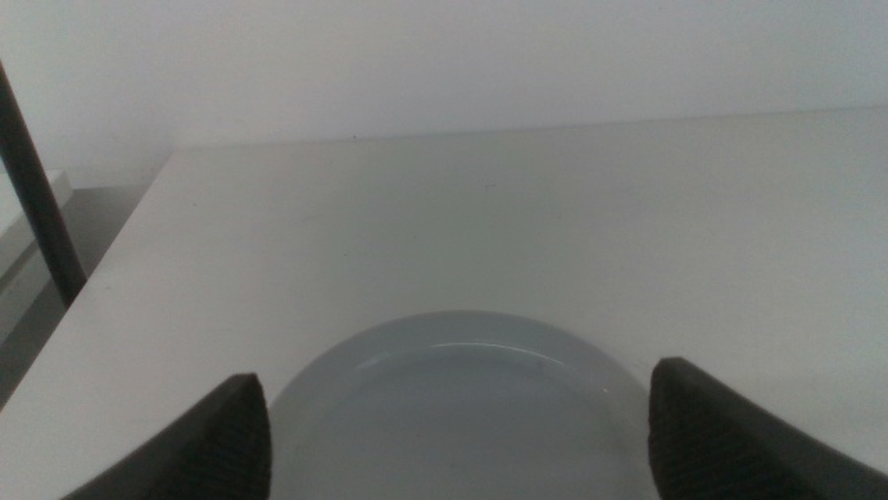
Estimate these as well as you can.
In the photo, the dark rod at 35,196 is found to the left of the gripper.
The distance from the fingertips to the grey bowl at 458,396 is 0.205 meters.
In the gripper's forward direction, the gap from the tips to the dark rod at 35,196 measures 0.287 meters.
